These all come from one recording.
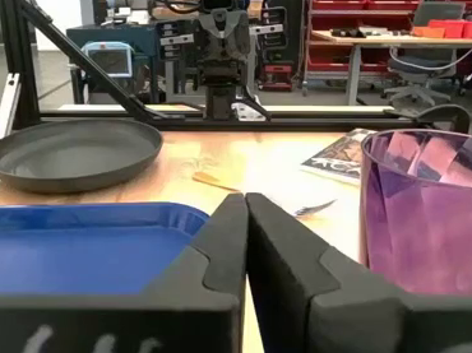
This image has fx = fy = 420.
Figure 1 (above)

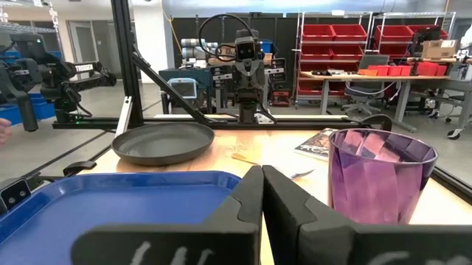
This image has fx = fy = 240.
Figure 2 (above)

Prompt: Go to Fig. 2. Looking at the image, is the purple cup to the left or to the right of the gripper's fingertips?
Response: Right

